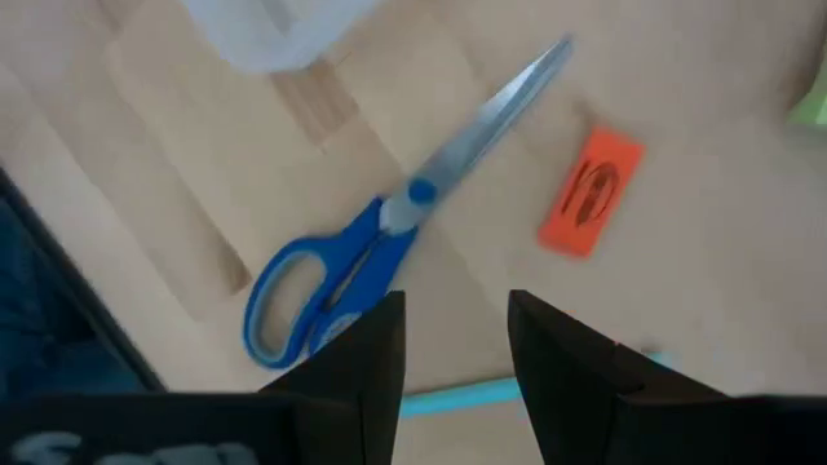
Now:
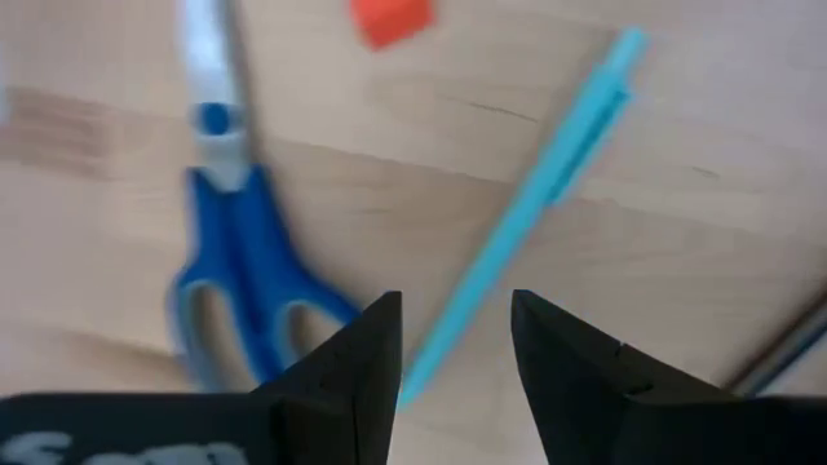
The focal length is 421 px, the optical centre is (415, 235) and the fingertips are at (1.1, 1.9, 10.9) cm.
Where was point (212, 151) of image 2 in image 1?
[399, 202]
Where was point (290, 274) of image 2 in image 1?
[368, 297]
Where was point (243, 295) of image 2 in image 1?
[332, 285]
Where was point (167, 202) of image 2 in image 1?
[341, 192]
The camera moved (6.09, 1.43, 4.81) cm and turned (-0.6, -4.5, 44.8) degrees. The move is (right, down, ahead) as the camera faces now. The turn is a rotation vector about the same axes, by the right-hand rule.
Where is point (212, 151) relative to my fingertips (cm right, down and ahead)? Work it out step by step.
Same point in image 1: (399, 202)
Lens distortion: small
With the camera's turn undone = (399, 202) rotated by (0.6, 4.5, -44.8) degrees = (409, 207)
Parallax in x = 409 − 212 = 197 px
Pixels from centre = 409 − 415 = -6 px
Depth = (focal length × move right − pixels from centre × move ahead) ÷ parallax = (421 × 6.09 − (-6) × 4.81) ÷ 197 = (2563.89 − (-28.86)) ÷ 197 = 2592.75 ÷ 197 = 13.2 cm
Right of the camera = (x − centre x) × depth ÷ focal length = (212 − 415) × 13.2 ÷ 421 = -6.4 cm
Down from the camera = (y − centre y) × depth ÷ focal length = (151 − 235) × 13.2 ÷ 421 = -2.6 cm
Offset = (right, down, depth) − fingertips = (-6.4, -2.6, 13.2) − (1.1, 1.9, 10.9) = (-7.5, -4.5, 2.3) cm
Between the fingers? no
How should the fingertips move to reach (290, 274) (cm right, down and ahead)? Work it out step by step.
Same point in image 1: (368, 297)
Lens distortion: small
With the camera's turn undone = (368, 297) rotated by (0.6, 4.5, -44.8) degrees = (453, 296)
Parallax in x = 453 − 290 = 163 px
Pixels from centre = 453 − 415 = 38 px
Depth = (focal length × move right − pixels from centre × move ahead) ÷ parallax = (421 × 6.09 − 38 × 4.81) ÷ 163 = (2563.89 − 182.78) ÷ 163 = 2381.11 ÷ 163 = 14.6 cm
Right of the camera = (x − centre x) × depth ÷ focal length = (290 − 415) × 14.6 ÷ 421 = -4.3 cm
Down from the camera = (y − centre y) × depth ÷ focal length = (274 − 235) × 14.6 ÷ 421 = 1.4 cm
Offset = (right, down, depth) − fingertips = (-4.3, 1.4, 14.6) − (1.1, 1.9, 10.9) = (-5.4, -0.5, 3.7) cm
Between the fingers? no
